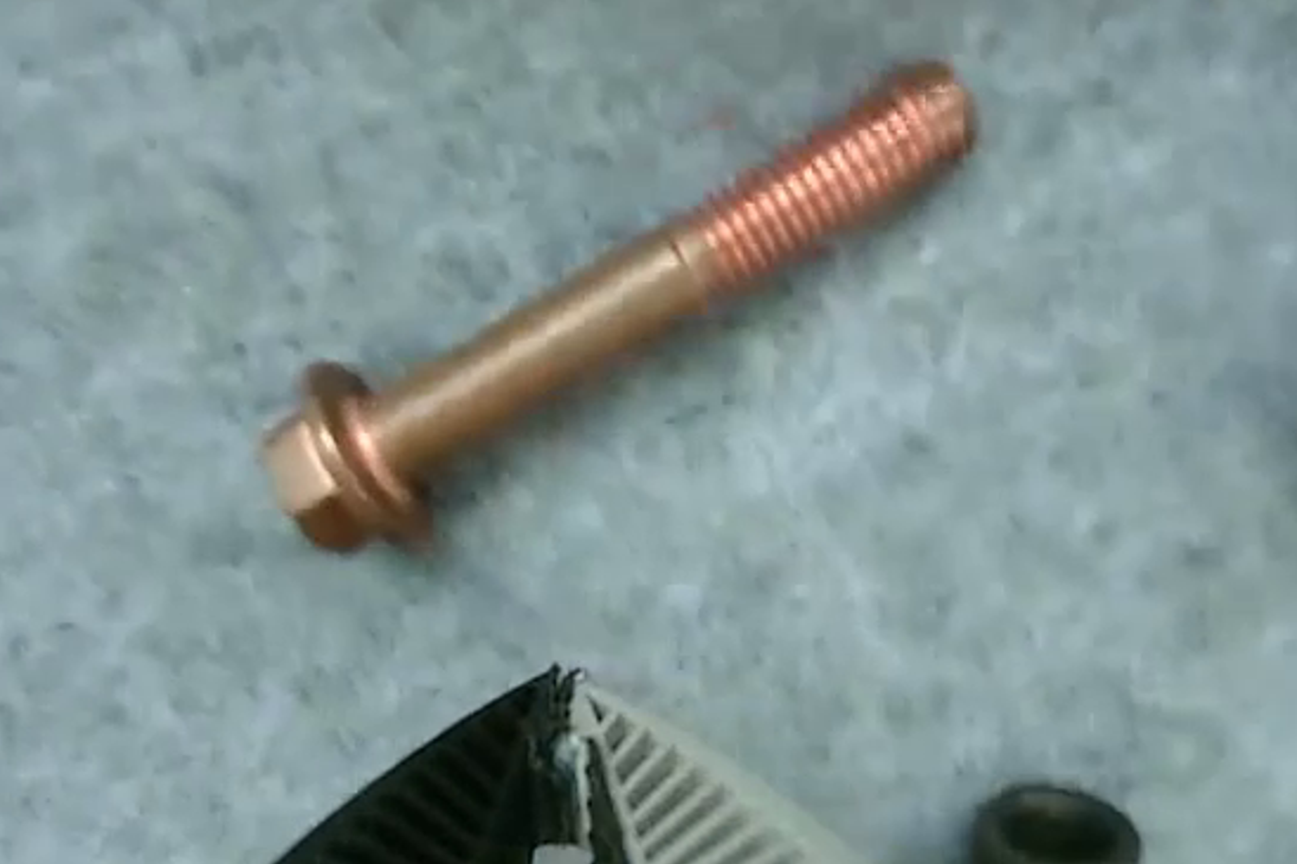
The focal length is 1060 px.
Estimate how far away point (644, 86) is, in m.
0.105
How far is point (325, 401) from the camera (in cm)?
10.9
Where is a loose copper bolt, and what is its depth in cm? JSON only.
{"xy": [602, 311], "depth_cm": 10.6}
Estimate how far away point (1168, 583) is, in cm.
12.1
